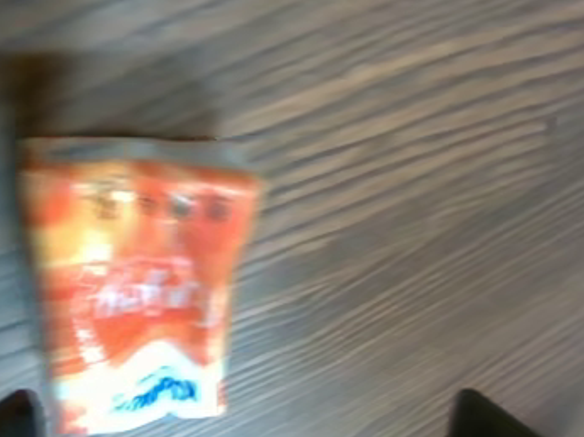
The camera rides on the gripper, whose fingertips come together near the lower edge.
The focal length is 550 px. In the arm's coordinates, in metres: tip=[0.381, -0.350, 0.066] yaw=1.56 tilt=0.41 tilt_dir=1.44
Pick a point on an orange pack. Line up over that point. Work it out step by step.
Orange pack: at (139, 204)
Where the gripper would land: (164, 297)
Offset right in the image ≈ -0.003 m
Offset up in the image ≈ 0.023 m
Image right, in the arm's axes = (cos(yaw), sin(yaw)) = (cos(1.56), sin(1.56)) = (0.011, 1.000)
Image up, in the arm's axes = (-sin(yaw), cos(yaw)) = (-1.000, 0.011)
Move = offset right × image right + offset up × image up = -0.003 × (0.011, 1.000) + 0.023 × (-1.000, 0.011) = (-0.023, -0.003) m
New position = tip + move = (0.381, -0.350) + (-0.023, -0.003) = (0.358, -0.353) m
Length of the move = √((-0.023)² + (-0.003)²) = 0.023 m
Lined up already (within 0.02 m)? 0.023 ≥ 0.02, so no
